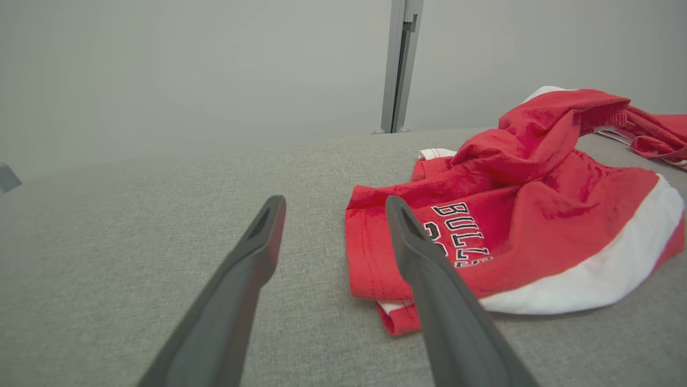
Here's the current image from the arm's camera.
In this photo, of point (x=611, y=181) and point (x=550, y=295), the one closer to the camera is point (x=550, y=295).
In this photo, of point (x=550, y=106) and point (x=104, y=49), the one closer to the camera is point (x=550, y=106).
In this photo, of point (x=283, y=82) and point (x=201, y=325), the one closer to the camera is point (x=201, y=325).
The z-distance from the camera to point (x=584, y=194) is 21.4 centimeters.
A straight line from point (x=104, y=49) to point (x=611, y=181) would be 81.8 centimeters long.
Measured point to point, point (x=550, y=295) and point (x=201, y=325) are 19.1 centimeters apart.
